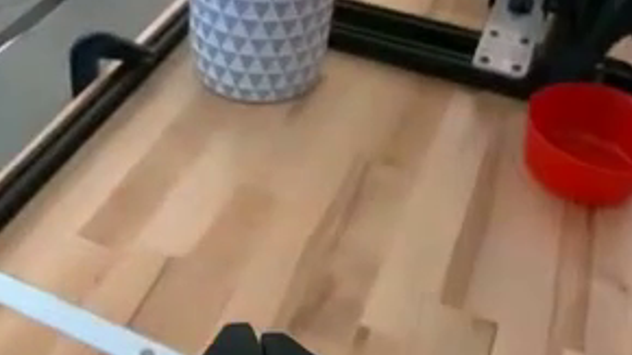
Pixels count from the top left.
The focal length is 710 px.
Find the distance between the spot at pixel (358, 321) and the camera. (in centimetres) Approximately 49 centimetres
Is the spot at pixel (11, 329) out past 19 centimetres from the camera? Yes
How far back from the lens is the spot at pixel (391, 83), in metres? Approximately 0.71 metres
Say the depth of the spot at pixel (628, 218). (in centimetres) Approximately 61 centimetres
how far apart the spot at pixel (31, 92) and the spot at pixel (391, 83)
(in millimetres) Approximately 1619 millimetres
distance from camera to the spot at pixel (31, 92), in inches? Approximately 80 inches
